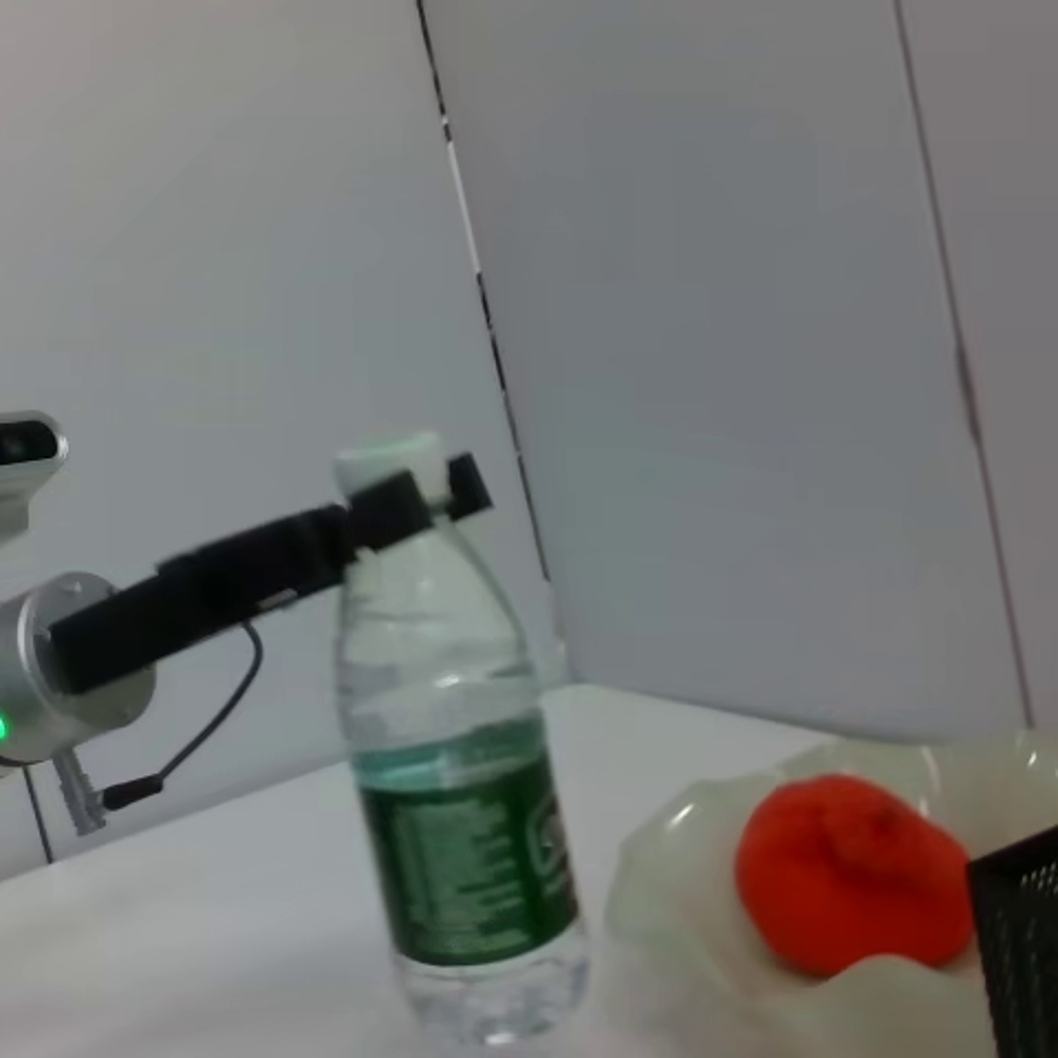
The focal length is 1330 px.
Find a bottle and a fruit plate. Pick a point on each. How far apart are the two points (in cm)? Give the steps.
Bottle: pixel (437, 688), depth ≈ 41.0 cm
Fruit plate: pixel (697, 981), depth ≈ 43.8 cm
Gap in the image plane ≈ 13.0 cm
Depth gap = 43.8 − 41.0 = 2.8 cm
Total distance = √(gap in the image plane² + depth gap²) = √(13.0² + 2.8²) = 13.3 cm
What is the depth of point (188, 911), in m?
0.726
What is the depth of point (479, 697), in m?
0.411
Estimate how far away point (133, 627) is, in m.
0.435
